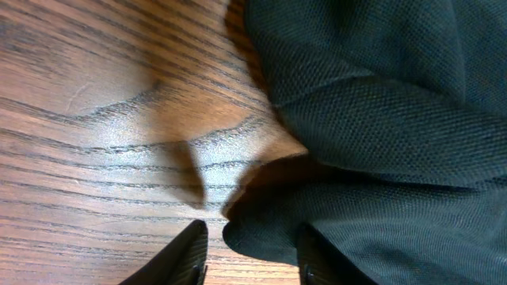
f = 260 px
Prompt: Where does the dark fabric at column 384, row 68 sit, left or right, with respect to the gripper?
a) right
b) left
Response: a) right

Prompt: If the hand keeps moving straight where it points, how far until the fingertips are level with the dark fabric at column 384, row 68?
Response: 0.5 cm

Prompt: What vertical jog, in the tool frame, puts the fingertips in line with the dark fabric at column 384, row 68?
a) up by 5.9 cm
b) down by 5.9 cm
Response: a) up by 5.9 cm

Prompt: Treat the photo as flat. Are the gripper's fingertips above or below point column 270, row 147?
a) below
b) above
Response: a) below

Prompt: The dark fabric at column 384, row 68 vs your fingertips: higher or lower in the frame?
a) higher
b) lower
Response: a) higher

